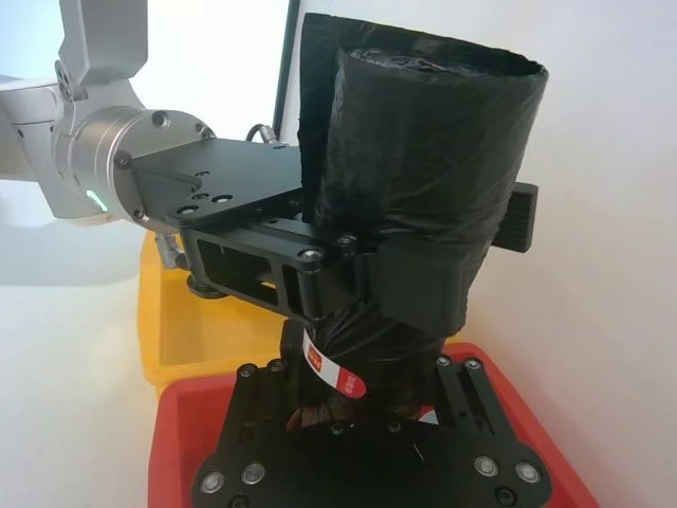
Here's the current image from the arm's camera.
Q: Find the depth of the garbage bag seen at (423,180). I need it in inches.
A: around 3.3 inches
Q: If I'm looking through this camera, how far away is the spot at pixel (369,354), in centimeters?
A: around 11.6 centimeters
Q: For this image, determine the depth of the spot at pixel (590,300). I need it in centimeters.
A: around 28.0 centimeters
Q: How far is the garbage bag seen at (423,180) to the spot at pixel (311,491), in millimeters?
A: around 74 millimeters
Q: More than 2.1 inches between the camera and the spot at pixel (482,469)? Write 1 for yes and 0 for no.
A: 1
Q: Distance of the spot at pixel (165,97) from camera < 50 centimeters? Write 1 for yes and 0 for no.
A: 0
